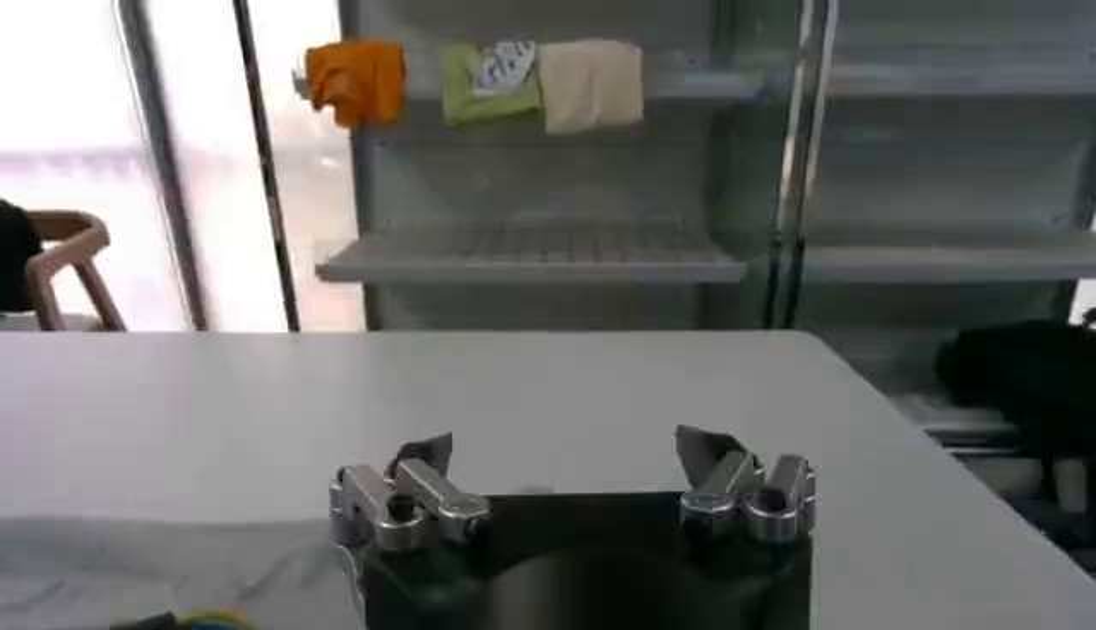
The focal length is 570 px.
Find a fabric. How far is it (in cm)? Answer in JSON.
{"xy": [591, 69], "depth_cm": 106.1}
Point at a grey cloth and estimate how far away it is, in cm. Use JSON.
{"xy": [93, 574], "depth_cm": 31.6}
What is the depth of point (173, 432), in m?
0.460
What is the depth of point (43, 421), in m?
0.476
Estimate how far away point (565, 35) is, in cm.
140.3
